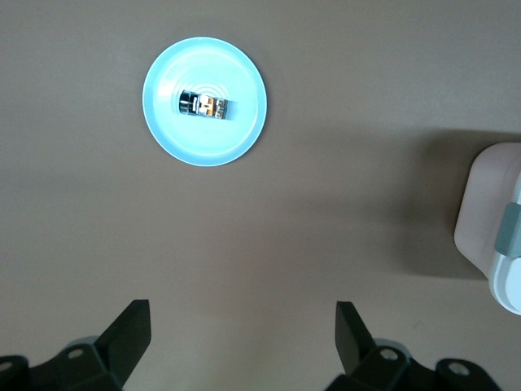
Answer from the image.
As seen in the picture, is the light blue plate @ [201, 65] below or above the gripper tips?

above

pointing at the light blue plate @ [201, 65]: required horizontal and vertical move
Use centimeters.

left 8 cm, then up 23 cm

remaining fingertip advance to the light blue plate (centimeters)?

about 32 cm

